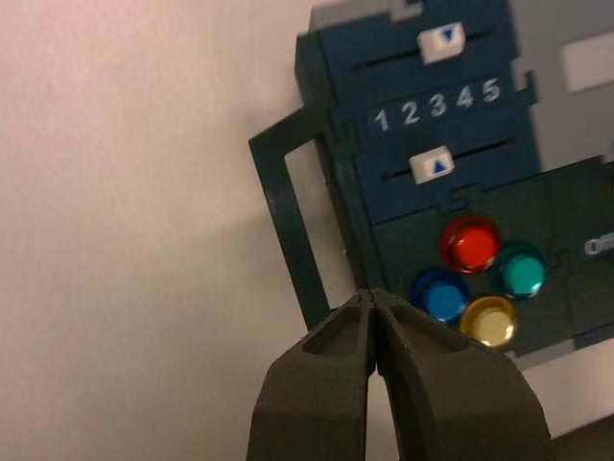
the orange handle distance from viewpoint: No orange handle in view
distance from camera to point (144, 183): 0.30 metres
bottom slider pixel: (432, 165)
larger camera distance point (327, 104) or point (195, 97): Point (195, 97)
